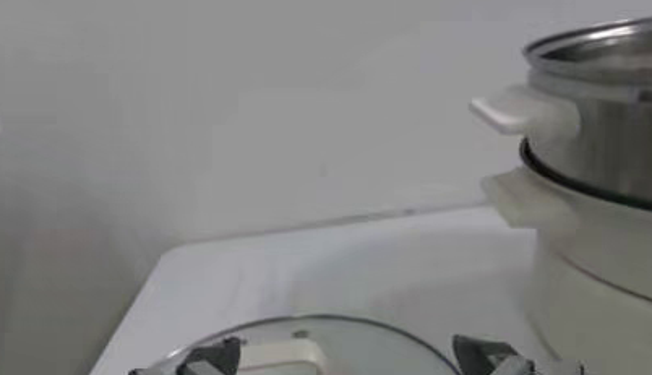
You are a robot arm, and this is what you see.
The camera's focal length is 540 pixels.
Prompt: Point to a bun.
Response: Not in this picture.

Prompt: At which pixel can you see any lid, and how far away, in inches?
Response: x=284, y=364, 13.0 in

